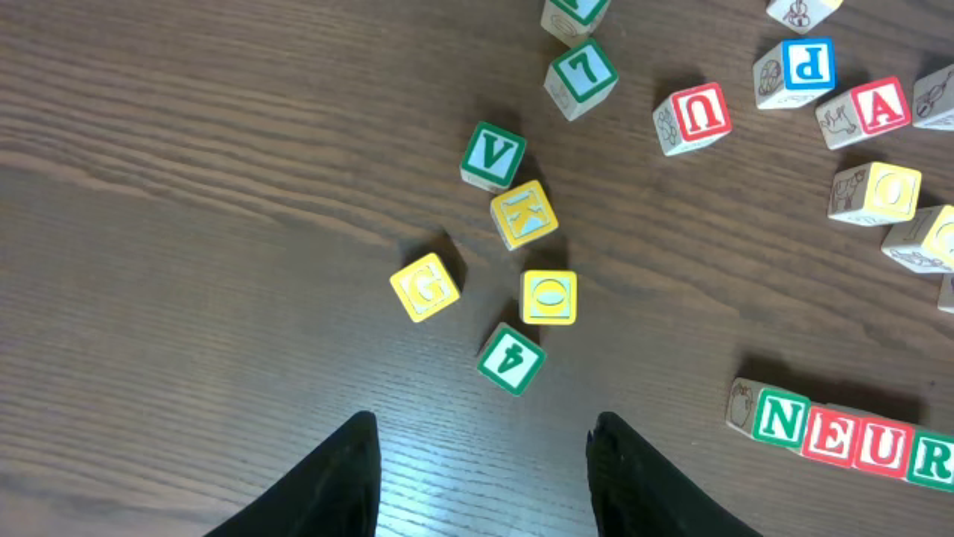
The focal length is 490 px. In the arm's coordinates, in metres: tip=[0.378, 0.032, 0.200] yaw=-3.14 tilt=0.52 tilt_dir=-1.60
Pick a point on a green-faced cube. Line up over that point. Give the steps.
Green-faced cube: at (512, 357)
Spot straight below the gripper: (471, 344)
Offset right in the picture ~ 0.022 m
Offset up in the picture ~ -0.004 m
Picture right, in the arm's axes = (cos(yaw), sin(yaw)) = (cos(-3.14), sin(-3.14)) = (-1.000, -0.002)
Picture up, in the arm's axes = (-sin(yaw), cos(yaw)) = (0.002, -1.000)
Move = offset right * picture right + offset up * picture up = 0.022 * (-1.000, -0.002) + (-0.004) * (0.002, -1.000) = (-0.022, 0.004) m
New position = tip + move = (0.378, 0.032) + (-0.022, 0.004) = (0.356, 0.036) m
Distance to move = sqrt((-0.022)**2 + 0.004**2) = 0.022 m
Lined up to begin with (within 0.02 m)? 0.022 >= 0.02, so no
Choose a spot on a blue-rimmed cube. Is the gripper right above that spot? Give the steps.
Blue-rimmed cube: at (796, 72)
Spot straight below the gripper: (471, 344)
Offset right in the picture ~ 0.186 m
Offset up in the picture ~ 0.161 m
Picture right, in the arm's axes = (cos(yaw), sin(yaw)) = (cos(-3.14), sin(-3.14)) = (-1.000, -0.002)
Picture up, in the arm's axes = (-sin(yaw), cos(yaw)) = (0.002, -1.000)
Move = offset right * picture right + offset up * picture up = 0.186 * (-1.000, -0.002) + 0.161 * (0.002, -1.000) = (-0.186, -0.161) m
New position = tip + move = (0.378, 0.032) + (-0.186, -0.161) = (0.192, -0.129) m
Distance to move = sqrt((-0.186)**2 + (-0.161)**2) = 0.246 m
Lined up (within 0.02 m)? 0.246 >= 0.02, so no
